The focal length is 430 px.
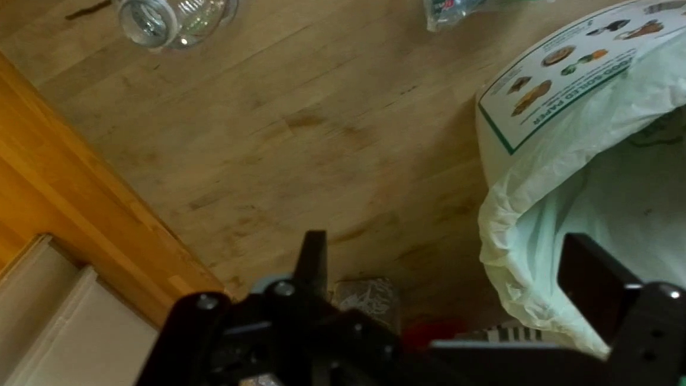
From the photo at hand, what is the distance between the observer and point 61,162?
147.4 cm

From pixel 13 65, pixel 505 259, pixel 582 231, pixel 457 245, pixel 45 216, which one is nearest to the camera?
pixel 505 259

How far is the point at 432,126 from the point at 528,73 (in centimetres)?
12.1

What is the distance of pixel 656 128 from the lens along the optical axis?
1.227ft

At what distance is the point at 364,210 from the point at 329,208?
1.68 inches

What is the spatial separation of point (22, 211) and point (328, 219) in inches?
60.24

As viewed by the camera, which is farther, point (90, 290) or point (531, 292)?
point (90, 290)

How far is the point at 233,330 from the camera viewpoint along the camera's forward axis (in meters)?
0.11

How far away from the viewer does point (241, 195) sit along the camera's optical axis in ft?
1.70

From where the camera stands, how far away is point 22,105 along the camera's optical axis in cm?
137.1

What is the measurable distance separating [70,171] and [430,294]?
1381mm

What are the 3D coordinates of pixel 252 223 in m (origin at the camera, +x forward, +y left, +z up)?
(0.539, 0.111, -0.038)

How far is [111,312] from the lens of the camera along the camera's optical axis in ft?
5.73

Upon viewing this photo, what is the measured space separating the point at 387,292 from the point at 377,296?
0.02 meters

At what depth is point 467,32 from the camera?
416mm

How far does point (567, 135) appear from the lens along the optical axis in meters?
0.26

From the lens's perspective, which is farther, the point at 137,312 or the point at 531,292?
the point at 137,312

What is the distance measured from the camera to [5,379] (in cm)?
133.4

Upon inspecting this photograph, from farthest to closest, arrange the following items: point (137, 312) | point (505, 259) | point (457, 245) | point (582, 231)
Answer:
point (137, 312), point (457, 245), point (582, 231), point (505, 259)

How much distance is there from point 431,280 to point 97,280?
1.61 m

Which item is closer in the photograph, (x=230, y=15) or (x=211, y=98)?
(x=230, y=15)

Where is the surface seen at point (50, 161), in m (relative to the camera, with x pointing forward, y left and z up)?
(1.475, 0.966, 0.102)

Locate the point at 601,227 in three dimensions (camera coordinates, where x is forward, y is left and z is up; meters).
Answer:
(0.373, -0.227, -0.030)
